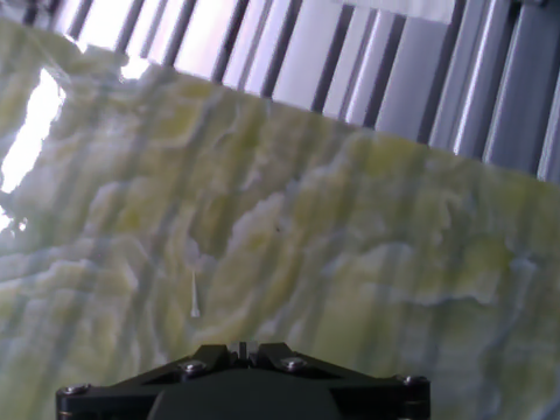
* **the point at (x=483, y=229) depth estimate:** 37.4 cm
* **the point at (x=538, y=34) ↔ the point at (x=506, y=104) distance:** 6.2 cm
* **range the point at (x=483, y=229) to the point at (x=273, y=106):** 17.2 cm
